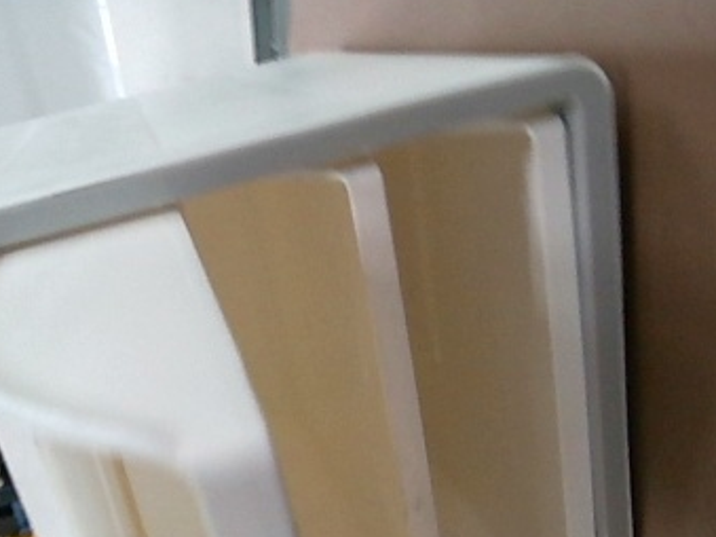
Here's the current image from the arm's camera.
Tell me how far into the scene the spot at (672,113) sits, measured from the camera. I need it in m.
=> 0.270 meters
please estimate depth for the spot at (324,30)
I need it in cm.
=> 62.8 centimeters
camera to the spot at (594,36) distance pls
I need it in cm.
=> 30.1 centimeters
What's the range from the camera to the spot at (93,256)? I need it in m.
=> 0.241 meters
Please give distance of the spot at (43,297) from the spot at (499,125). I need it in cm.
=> 16.4 centimeters
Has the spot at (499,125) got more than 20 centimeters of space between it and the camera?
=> Yes
